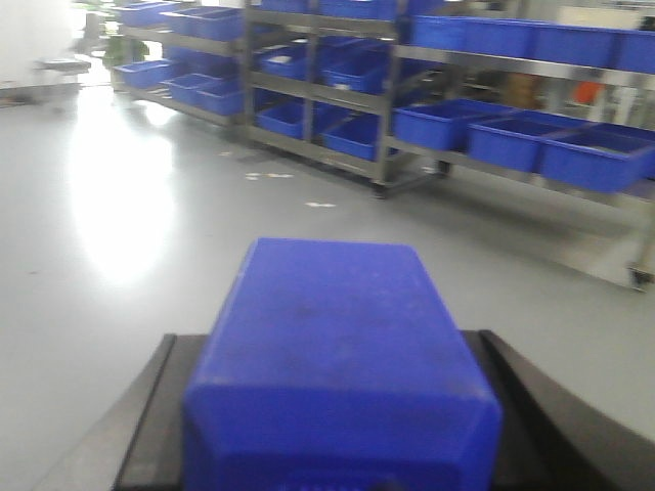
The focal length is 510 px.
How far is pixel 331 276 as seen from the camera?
0.357ft

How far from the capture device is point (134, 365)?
5.282 ft

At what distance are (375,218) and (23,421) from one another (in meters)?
1.781

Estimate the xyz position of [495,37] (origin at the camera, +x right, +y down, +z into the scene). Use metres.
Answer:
(0.727, -0.828, 2.198)

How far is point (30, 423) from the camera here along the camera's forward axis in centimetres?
138.8

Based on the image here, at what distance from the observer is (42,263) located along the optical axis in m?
2.119

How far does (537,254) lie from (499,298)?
45.9 cm

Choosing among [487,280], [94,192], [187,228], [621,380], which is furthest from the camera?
[94,192]

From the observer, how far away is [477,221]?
8.781ft

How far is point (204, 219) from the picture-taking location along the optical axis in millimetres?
2586

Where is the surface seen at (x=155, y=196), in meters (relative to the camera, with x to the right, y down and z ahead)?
(-0.955, -0.179, 2.822)

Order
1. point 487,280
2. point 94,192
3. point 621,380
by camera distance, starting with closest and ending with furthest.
point 621,380, point 487,280, point 94,192

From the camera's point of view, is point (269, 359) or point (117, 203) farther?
point (117, 203)

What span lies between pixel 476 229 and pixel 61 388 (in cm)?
193.9

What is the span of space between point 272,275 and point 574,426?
61 millimetres

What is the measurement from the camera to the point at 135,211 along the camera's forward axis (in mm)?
2642

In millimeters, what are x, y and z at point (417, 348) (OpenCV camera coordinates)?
(15, 20, 86)

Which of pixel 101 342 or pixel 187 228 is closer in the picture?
pixel 101 342

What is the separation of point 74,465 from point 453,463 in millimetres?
54

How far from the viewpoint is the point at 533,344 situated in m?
1.794

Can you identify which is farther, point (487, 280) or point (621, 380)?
point (487, 280)

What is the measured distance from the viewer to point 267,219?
262.5 cm
